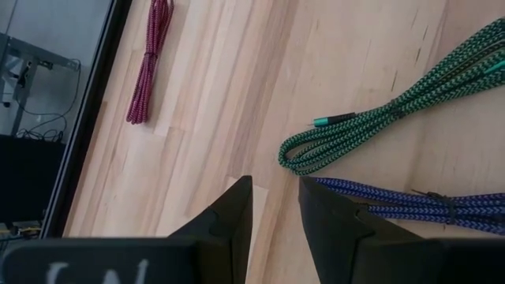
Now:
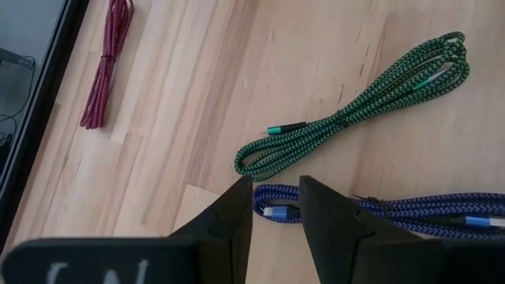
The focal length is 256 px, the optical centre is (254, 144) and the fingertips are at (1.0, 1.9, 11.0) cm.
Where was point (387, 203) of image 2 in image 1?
[451, 199]
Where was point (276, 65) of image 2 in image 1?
[321, 54]
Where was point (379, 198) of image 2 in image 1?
[441, 193]
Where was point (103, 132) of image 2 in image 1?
[147, 127]
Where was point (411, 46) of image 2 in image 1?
[478, 28]
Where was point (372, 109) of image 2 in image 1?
[433, 96]
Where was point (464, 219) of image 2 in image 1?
out of view
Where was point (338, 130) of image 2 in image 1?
[392, 120]
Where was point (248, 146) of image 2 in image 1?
[292, 138]
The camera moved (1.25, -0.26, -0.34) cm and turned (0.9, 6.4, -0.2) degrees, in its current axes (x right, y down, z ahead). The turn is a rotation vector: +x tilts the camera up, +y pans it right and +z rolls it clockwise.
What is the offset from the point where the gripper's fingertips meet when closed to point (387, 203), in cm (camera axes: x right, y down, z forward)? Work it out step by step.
Same point in image 1: (451, 199)
Lens distortion: small, but there's too little parallax to triangulate reliably
Estimated depth ≈ 15.6 cm
Right of the camera = (x − centre x) × depth ÷ focal length = (387 − 254) × 15.6 ÷ 256 = 8.1 cm
Down from the camera = (y − centre y) × depth ÷ focal length = (203 − 144) × 15.6 ÷ 256 = 3.6 cm
Offset = (right, down, depth) − fingertips = (8.1, 3.6, 15.6) − (1.0, 1.9, 11.0) = (7.1, 1.7, 4.6) cm
Would closing now pinch that exact spot? no
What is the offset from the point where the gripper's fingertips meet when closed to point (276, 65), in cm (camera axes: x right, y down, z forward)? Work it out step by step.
Same point in image 1: (321, 54)
Lens distortion: small
Without the rotation = (321, 54) rotated by (-0.9, -6.4, 0.2) degrees = (291, 61)
Shift in x = 291 − 276 = 15 px
Pixels from centre = 291 − 254 = 37 px
Depth = (focal length × move right − pixels from centre × move ahead) ÷ shift = (256 × 1.25 − 37 × (-0.34)) ÷ 15 = (320 − (-12.58)) ÷ 15 = 332.58 ÷ 15 = 22.2 cm
Right of the camera = (x − centre x) × depth ÷ focal length = (276 − 254) × 22.2 ÷ 256 = 1.9 cm
Down from the camera = (y − centre y) × depth ÷ focal length = (65 − 144) × 22.2 ÷ 256 = -6.9 cm
Offset = (right, down, depth) − fingertips = (1.9, -6.9, 22.2) − (1.0, 1.9, 11.0) = (0.9, -8.8, 11.2) cm
Would closing now pinch that exact spot? no
